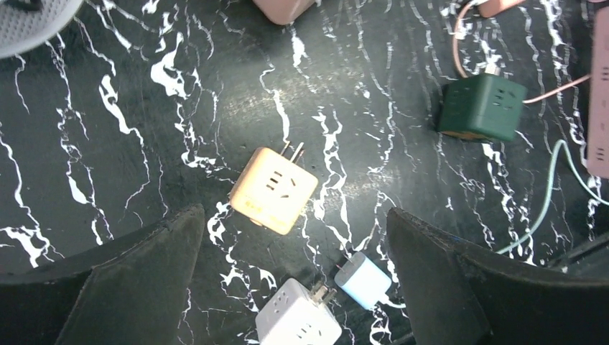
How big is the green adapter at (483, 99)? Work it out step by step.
Real size ≈ 6.3 cm
Opposite edges: (474, 138), (490, 74)
Size in the image = √((490 − 474)² + (138 − 74)²) = 66 px
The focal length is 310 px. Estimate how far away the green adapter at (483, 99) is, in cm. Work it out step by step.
Distance from the camera = focal length × real size ÷ size in the image = 310 × 6.3 ÷ 66 = 29.6 cm
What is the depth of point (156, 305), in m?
0.102
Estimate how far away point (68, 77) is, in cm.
26.4
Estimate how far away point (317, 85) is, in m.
0.315
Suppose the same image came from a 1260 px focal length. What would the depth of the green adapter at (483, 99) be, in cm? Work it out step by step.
Distance from the camera = focal length × real size ÷ size in the image = 1260 × 6.3 ÷ 66 = 120.3 cm
